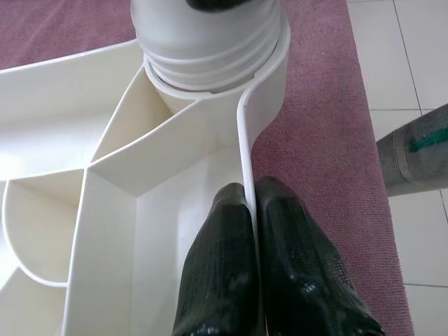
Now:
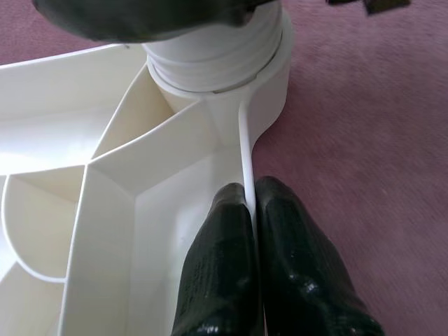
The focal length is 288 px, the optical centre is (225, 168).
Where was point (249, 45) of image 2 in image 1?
moved
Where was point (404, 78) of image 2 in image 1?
out of view
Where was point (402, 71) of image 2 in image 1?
out of view
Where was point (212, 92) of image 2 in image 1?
moved
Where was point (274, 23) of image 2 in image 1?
moved
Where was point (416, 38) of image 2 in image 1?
out of view
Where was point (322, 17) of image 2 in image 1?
out of view
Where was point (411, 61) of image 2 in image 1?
out of view
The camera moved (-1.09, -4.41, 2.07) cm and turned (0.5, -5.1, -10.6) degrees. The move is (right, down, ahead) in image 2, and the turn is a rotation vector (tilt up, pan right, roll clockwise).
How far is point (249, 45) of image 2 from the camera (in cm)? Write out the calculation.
Match in image 1: it moved, so can't triangulate
Depth by eye ≈ 9.8 cm
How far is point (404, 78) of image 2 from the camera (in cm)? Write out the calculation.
Match in image 1: out of view, so can't triangulate
Depth by eye ≈ 14.5 cm
